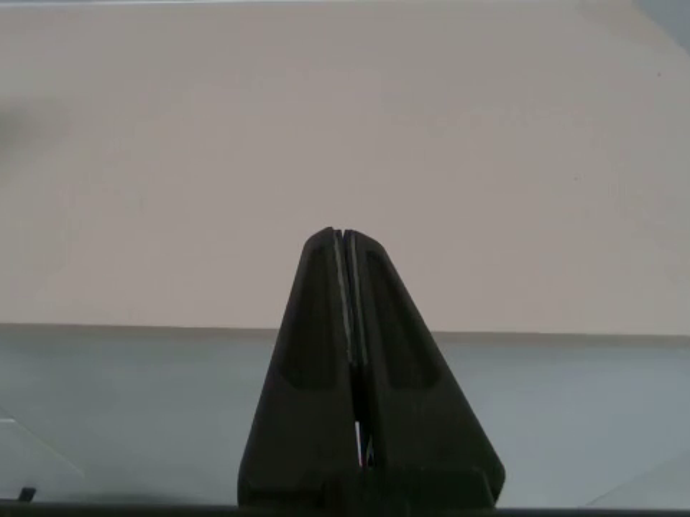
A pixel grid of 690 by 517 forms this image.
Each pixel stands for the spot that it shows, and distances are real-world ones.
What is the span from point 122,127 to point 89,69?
0.147m

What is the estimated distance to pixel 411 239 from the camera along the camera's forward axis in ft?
1.364

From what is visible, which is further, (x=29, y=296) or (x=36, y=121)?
(x=36, y=121)

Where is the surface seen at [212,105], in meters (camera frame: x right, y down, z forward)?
(-0.158, -0.181, 0.541)

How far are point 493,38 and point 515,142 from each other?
9.88 inches

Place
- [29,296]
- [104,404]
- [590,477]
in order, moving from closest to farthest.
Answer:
1. [29,296]
2. [104,404]
3. [590,477]

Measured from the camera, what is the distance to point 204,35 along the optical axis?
656mm

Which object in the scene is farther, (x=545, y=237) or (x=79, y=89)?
(x=79, y=89)

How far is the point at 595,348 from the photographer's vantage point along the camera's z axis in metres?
0.374

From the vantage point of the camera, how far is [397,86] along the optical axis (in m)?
0.579

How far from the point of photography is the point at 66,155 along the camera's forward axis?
47.1 centimetres

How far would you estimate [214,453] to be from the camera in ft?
1.912

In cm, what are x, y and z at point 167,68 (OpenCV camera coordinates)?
(-23.2, -24.9, 59.3)

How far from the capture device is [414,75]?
23.57 inches

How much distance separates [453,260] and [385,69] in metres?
0.320

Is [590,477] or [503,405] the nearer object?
[503,405]

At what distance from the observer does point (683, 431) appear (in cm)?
49.4

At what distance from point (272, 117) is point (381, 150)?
134 mm

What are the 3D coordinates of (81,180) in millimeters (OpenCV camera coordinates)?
(-264, -79, 448)

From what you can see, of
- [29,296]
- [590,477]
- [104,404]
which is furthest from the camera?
[590,477]

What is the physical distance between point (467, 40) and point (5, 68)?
0.622 metres

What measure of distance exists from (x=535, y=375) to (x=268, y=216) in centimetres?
26.6

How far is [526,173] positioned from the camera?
1.559ft
